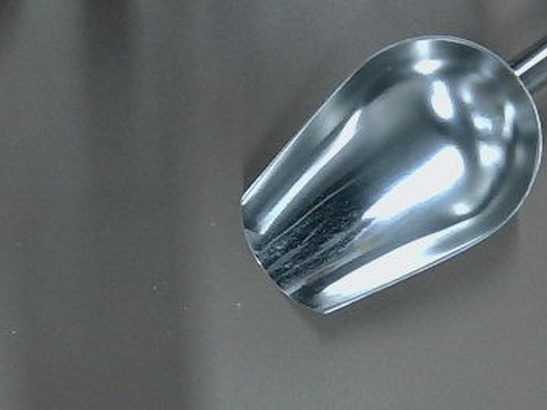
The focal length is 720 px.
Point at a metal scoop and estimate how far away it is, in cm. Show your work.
Position in the image: (417, 158)
Endpoints: (412, 39), (538, 165)
Apparent size = √((538 − 412)² + (165 − 39)²) = 178 px
Actual size ≈ 8.0 cm
Distance from the camera = focal length × actual size / apparent size = 720 × 8.0 / 178 = 32.4 cm
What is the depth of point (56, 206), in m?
0.361
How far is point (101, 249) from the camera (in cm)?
36.1
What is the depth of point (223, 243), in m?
0.361
